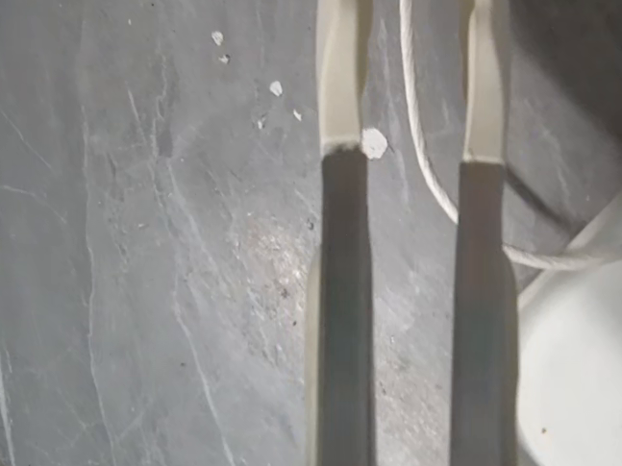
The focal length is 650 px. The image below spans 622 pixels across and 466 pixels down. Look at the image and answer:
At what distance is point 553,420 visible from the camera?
176 millimetres

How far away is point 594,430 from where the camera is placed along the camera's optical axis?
0.171m

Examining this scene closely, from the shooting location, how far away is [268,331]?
221 millimetres

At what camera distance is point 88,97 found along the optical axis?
251 mm

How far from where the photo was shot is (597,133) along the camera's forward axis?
0.171 meters

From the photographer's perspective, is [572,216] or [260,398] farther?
[260,398]

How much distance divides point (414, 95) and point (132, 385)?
0.142 meters

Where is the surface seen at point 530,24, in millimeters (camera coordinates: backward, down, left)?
(-179, -55, -64)

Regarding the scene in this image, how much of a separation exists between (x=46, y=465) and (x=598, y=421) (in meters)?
0.208

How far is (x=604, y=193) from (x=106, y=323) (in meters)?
0.179

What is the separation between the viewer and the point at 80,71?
9.94 inches

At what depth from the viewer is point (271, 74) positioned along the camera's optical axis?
0.713 ft

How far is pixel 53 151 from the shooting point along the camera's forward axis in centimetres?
25.9

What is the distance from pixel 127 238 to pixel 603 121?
0.166m

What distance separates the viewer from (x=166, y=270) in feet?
0.781

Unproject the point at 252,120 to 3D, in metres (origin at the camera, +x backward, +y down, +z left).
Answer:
(-0.221, -0.035, 0.017)

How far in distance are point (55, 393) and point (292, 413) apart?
10.2cm

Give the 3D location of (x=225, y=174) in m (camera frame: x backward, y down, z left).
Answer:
(-0.226, -0.018, 0.026)
